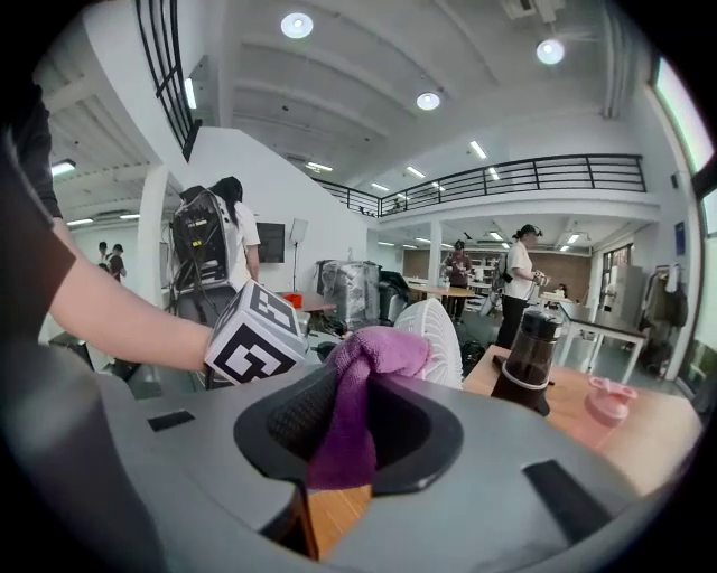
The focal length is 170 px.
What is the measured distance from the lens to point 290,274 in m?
3.14

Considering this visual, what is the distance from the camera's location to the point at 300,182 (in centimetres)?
301.0

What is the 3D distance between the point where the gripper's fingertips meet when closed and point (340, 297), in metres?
2.17

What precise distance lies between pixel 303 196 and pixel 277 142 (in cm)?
476.9

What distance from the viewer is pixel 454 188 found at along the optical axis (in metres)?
3.90

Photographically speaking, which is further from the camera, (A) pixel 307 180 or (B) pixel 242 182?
(A) pixel 307 180

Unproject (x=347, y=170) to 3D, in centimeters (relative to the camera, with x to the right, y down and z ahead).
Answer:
(-24.2, -544.8, 719.4)

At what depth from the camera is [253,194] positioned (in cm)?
256.1

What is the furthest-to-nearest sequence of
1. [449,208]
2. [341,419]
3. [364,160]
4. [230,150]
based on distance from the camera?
[364,160] > [449,208] > [230,150] > [341,419]

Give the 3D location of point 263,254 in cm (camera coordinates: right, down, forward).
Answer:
(-151.7, -51.4, 267.7)

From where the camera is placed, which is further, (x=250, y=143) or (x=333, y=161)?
(x=333, y=161)

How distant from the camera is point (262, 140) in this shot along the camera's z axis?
4899 millimetres

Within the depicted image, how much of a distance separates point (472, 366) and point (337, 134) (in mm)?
7487

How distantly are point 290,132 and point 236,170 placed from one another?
14.048 feet

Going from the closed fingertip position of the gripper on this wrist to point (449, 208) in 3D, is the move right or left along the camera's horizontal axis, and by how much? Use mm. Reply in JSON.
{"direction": "right", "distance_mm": 2480}

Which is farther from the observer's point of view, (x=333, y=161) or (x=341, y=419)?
(x=333, y=161)

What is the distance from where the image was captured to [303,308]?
118.9 centimetres

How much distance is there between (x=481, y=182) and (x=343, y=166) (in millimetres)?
5947

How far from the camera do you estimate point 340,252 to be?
3767 millimetres

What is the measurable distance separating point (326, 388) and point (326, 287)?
7.619ft

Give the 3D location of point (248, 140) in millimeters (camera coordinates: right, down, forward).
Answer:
(-1973, -2725, 2301)

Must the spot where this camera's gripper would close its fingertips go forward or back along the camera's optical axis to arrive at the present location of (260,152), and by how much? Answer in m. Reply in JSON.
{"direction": "forward", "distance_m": 2.367}

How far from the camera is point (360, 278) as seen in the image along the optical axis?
2.24m

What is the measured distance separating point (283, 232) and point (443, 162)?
21.085 ft

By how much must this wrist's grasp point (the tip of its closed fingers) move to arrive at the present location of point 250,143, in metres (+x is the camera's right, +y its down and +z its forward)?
(-1.919, -2.708, 2.233)

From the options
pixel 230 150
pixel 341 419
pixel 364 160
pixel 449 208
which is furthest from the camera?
pixel 364 160

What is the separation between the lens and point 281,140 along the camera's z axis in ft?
16.64
